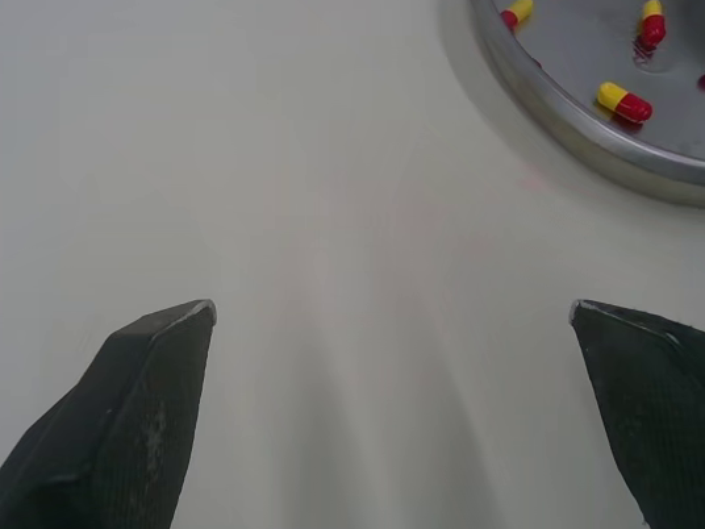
I want to know how far pixel (x=504, y=423) is from the camera. Use millimeters. Number only.
142
What is the true 3D distance from pixel (x=504, y=423) to pixel (x=161, y=445) in millimeters? Number only.
100
Please tell me whether pixel (x=161, y=445) or pixel (x=530, y=233) is farther from the camera.
pixel (x=530, y=233)
What's the camera depth reading for pixel (x=283, y=341) in millimeters? Number only.
160
distance pixel (x=530, y=233) and pixel (x=132, y=358)
Use millimeters. Number only.
135
What's the distance from my viewpoint to pixel (x=507, y=380) in millimeters? Number only.
148
what is distance of pixel (x=505, y=15) to the camera
Use millimeters. Number only.
210
Tell me the distance from the viewpoint to pixel (x=132, y=358). Use millimeters. Number only.
69
